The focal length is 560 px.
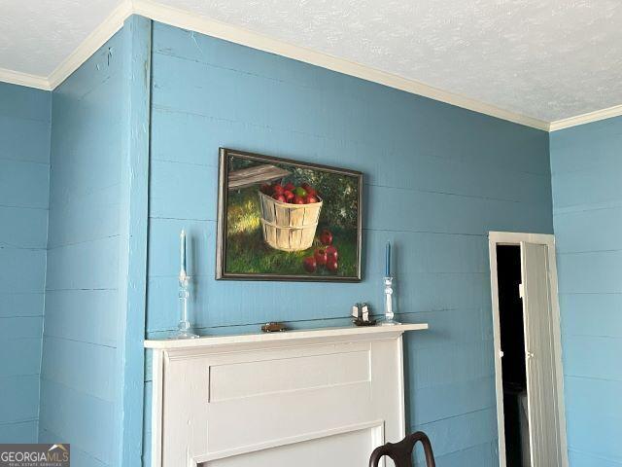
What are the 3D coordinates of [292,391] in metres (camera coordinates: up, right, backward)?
(-0.61, -0.07, -2.20)

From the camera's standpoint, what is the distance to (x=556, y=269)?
3.50 metres

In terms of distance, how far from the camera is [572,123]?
11.4 feet

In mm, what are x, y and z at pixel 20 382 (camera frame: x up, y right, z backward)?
(-653, -1270, -2471)

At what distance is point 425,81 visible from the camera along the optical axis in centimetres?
279

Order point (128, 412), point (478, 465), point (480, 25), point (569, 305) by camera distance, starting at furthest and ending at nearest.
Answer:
point (569, 305), point (478, 465), point (480, 25), point (128, 412)

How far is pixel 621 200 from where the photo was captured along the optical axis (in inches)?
128

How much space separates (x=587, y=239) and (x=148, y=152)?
2.67 metres

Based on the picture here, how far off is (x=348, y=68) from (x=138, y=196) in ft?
3.82

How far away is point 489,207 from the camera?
317cm

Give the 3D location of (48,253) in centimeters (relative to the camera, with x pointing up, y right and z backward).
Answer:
(-9, -120, -258)

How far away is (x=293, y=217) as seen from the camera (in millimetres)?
2289

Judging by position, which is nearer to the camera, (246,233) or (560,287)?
(246,233)

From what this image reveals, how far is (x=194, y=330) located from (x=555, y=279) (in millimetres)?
2410

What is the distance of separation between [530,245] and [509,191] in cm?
35

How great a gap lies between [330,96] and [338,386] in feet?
4.11

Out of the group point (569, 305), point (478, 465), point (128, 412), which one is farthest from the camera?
point (569, 305)

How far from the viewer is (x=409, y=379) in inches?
105

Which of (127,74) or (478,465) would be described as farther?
(478,465)

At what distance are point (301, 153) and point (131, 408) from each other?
3.89 feet

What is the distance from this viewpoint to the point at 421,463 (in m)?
2.61

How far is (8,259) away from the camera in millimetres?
2488

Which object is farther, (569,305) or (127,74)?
(569,305)
